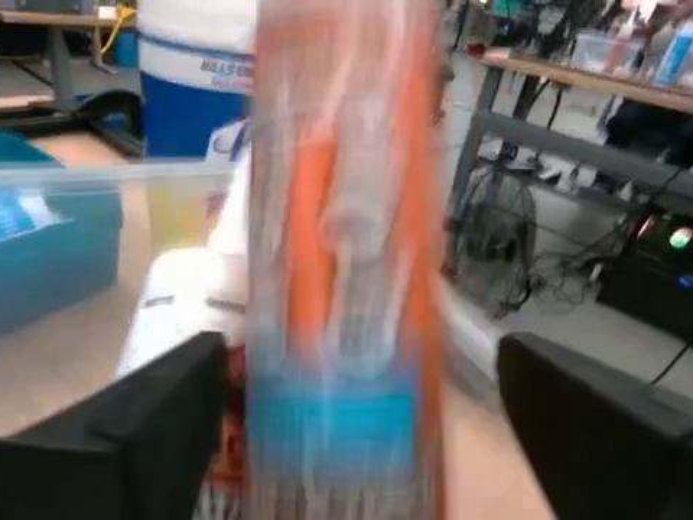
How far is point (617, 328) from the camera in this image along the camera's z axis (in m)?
1.842

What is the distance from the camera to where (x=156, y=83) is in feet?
0.828

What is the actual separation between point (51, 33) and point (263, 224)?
2.497 meters

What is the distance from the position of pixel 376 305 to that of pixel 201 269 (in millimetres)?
58

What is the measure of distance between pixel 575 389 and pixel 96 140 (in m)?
0.620

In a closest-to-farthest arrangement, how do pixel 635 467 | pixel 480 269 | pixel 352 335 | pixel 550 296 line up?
pixel 635 467 < pixel 352 335 < pixel 480 269 < pixel 550 296

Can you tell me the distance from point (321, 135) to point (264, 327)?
0.040 meters

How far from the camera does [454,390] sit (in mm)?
301

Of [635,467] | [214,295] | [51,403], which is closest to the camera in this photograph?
[635,467]

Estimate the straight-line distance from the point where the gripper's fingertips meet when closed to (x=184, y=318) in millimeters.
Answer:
46

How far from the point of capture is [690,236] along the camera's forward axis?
188.4 centimetres

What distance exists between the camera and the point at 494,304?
1.623m

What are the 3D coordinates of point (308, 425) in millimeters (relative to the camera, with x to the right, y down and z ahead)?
(-8, 32, 90)

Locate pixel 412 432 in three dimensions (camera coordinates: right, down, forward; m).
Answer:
(0.013, 0.033, 0.090)

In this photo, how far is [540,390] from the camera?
0.088 meters

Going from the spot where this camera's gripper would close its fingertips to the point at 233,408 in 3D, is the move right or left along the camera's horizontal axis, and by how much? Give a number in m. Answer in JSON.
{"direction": "left", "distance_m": 0.029}

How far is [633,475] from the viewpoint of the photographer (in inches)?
2.64

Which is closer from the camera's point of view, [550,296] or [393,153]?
[393,153]

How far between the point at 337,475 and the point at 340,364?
21 millimetres

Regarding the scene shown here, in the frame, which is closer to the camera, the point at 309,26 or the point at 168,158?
the point at 309,26

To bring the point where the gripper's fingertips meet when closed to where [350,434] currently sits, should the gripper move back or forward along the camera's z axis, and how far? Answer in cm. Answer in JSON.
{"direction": "back", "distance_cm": 2.0}

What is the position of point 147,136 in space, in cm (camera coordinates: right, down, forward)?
(-12.2, -7.6, 27.9)

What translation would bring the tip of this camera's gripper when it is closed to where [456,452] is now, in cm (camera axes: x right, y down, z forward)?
(5.7, 8.8, 15.3)

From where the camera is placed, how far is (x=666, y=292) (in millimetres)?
1933

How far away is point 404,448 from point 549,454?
1.01 inches

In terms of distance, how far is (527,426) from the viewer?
0.092 meters

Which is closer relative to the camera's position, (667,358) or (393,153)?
(393,153)
